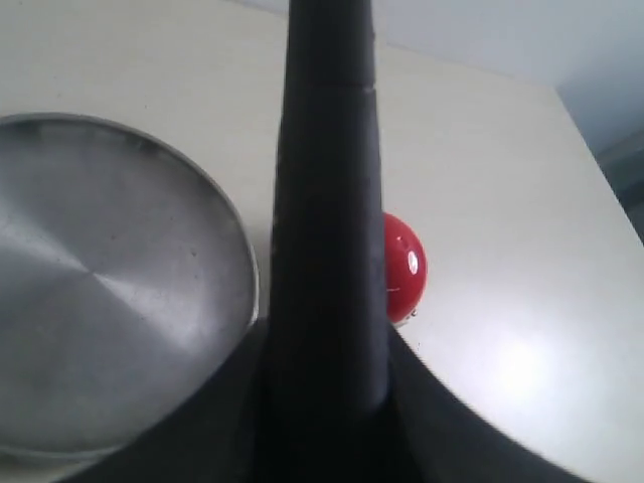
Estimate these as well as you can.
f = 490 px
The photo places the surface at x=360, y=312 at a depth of 7.9 centimetres.
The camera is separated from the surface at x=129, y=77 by 37.1 centimetres.
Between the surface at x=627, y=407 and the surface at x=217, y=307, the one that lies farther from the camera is the surface at x=627, y=407.
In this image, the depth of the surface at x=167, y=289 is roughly 30.9 centimetres.
